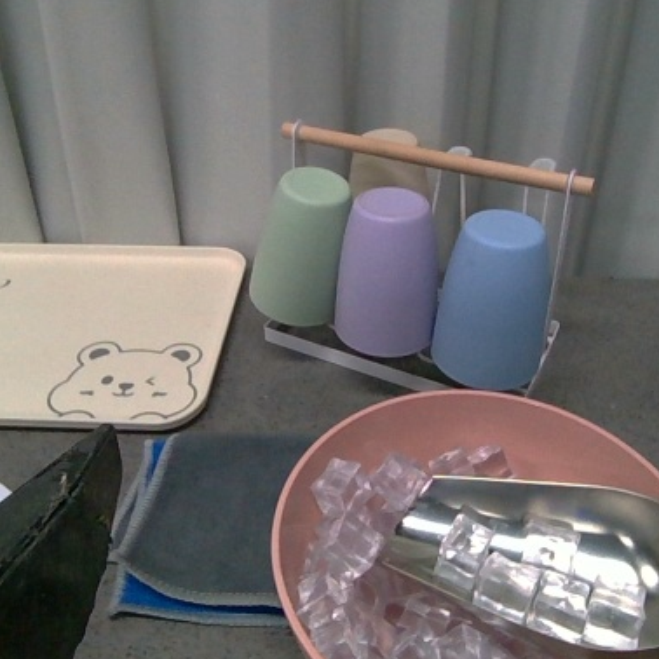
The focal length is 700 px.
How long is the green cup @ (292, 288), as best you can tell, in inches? 4.8 inches
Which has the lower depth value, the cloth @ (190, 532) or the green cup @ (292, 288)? the cloth
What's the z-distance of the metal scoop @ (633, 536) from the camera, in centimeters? 31.1 centimeters
